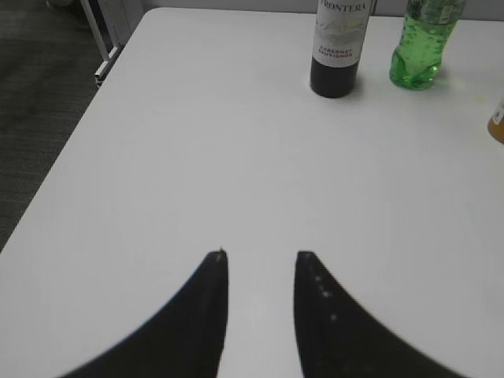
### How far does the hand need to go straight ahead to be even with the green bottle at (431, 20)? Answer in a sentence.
Only counting the approach direction, the green bottle at (431, 20) is forward of the fingertip plane by 39.1 centimeters.

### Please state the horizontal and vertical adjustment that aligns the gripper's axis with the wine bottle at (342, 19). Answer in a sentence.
To center the wine bottle at (342, 19) on the tool axis, the gripper moves 9.2 centimeters right and 8.6 centimeters up.

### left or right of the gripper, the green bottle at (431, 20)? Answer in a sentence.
Aligning the TCP with the green bottle at (431, 20) requires a shift to the right.

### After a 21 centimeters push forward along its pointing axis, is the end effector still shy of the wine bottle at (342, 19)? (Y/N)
Y

